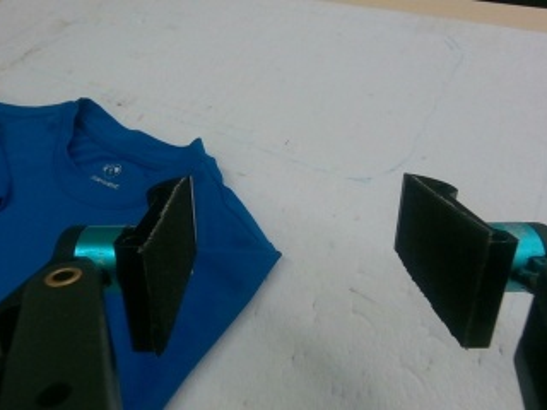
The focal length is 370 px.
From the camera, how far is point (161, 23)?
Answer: 391 mm
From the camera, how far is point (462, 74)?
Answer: 273 mm
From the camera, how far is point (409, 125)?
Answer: 248 mm
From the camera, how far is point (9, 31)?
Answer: 436 mm
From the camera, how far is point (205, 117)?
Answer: 282 mm
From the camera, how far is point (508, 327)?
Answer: 164 mm
